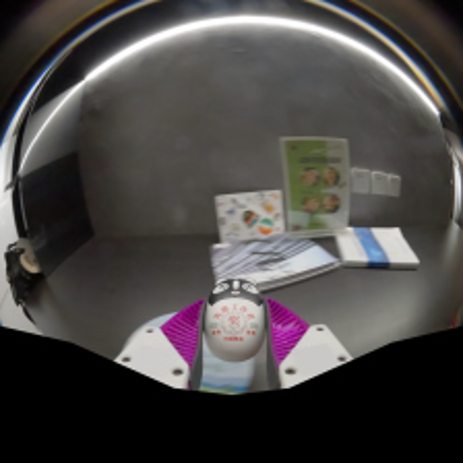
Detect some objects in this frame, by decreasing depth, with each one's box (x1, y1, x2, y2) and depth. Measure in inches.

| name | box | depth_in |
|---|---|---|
| white patterned card | [215, 190, 285, 242] | 22.7 |
| white wall socket | [351, 167, 372, 194] | 20.1 |
| striped magazine | [211, 236, 341, 291] | 17.5 |
| blue and white book | [124, 312, 256, 395] | 7.7 |

